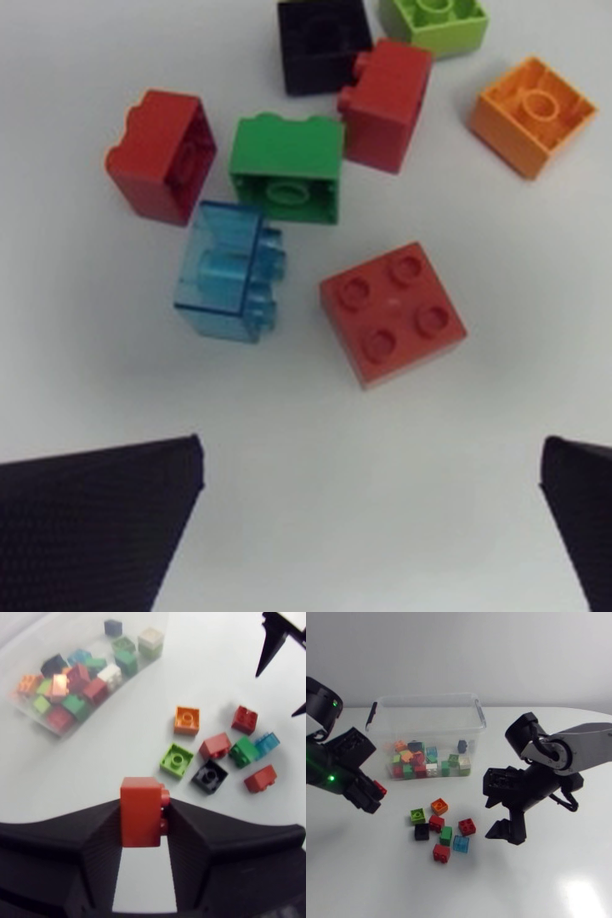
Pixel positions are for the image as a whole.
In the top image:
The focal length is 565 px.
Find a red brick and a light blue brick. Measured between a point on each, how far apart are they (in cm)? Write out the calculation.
Red brick: pixel (398, 315), depth ≈ 15.6 cm
Light blue brick: pixel (231, 273), depth ≈ 14.4 cm
Difference across the image ≈ 4.5 cm
Depth difference = 15.6 - 14.4 = 1.2 cm
Straight-line distance = sqrt(difference across the image^2 + depth difference^2) = sqrt(4.5^2 + 1.2^2) = 4.7 cm
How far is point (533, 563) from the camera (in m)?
0.16
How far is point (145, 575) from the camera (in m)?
0.09
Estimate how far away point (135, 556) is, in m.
0.08
